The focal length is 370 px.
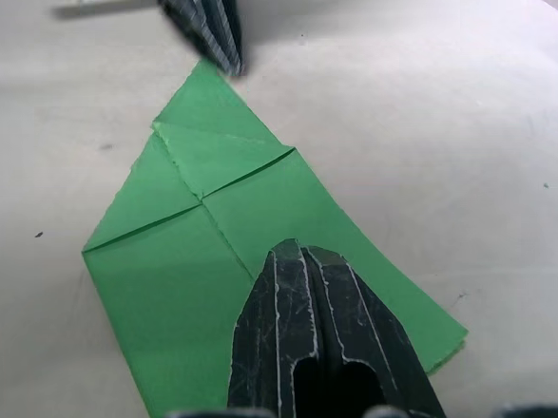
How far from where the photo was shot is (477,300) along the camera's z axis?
0.098 metres

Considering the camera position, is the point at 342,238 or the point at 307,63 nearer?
the point at 342,238

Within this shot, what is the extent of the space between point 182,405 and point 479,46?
192mm

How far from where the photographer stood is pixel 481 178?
12.4 cm

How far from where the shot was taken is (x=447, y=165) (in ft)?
0.409

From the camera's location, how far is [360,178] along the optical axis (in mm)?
117

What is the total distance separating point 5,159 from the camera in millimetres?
106

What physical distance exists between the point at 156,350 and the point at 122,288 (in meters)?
0.021

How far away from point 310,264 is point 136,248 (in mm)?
59

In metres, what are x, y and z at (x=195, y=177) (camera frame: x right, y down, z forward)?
(-0.027, -0.010, 0.122)

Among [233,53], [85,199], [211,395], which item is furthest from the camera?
[233,53]

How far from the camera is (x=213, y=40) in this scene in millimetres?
142

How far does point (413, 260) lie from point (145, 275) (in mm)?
76

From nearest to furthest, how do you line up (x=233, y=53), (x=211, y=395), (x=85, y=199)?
(x=211, y=395), (x=85, y=199), (x=233, y=53)

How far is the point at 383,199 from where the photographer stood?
0.375 ft

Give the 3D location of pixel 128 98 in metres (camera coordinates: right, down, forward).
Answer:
(-0.051, -0.037, 0.125)

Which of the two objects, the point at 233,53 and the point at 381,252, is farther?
the point at 233,53

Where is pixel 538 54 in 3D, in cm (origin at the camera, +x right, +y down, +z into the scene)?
(12.5, -7.5, 17.8)

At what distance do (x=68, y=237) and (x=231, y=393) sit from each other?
2.72 inches

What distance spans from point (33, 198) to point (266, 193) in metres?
0.068

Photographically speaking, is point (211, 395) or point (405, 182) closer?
point (211, 395)

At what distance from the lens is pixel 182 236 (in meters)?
0.112

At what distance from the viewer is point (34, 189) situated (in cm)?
10.2
